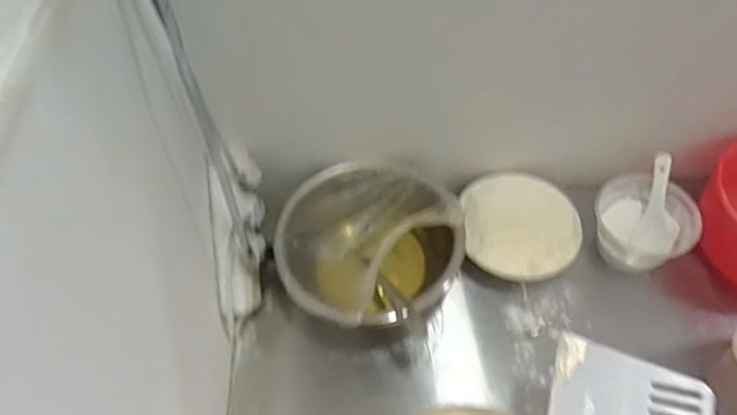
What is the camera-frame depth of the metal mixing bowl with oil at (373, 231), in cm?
66.9
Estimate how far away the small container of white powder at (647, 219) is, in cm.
69.8
